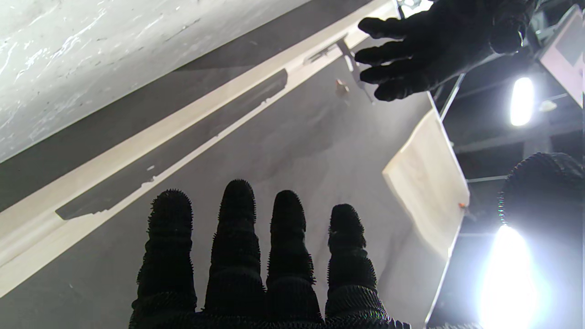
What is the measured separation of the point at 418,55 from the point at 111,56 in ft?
1.236

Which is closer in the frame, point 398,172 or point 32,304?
point 32,304

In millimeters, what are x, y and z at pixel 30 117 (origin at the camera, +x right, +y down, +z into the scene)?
(-338, -65, 321)

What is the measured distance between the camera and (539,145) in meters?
3.075

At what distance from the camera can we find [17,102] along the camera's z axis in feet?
0.905

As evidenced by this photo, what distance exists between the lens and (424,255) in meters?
0.985

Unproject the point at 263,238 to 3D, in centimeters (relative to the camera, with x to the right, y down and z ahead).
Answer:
(-6.1, 17.4, 61.0)

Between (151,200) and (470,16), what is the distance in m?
0.550

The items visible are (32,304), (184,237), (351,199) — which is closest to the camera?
(184,237)

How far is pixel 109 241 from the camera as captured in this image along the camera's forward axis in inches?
17.04

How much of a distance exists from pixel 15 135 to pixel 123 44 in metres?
0.195

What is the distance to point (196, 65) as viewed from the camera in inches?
22.50

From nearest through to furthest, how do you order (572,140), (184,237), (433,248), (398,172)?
(184,237)
(398,172)
(433,248)
(572,140)

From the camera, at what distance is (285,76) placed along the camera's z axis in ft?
2.349

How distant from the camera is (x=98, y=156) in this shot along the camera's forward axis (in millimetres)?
440

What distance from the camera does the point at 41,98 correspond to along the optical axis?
0.301 metres

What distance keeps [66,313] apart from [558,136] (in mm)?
4542

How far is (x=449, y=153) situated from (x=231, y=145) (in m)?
1.084

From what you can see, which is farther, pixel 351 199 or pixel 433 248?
pixel 433 248

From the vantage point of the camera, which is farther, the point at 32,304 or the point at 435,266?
the point at 435,266

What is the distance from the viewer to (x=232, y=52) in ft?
2.071

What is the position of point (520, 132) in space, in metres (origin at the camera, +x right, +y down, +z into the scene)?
(2.967, -0.443, 3.157)

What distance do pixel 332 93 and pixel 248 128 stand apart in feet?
1.097
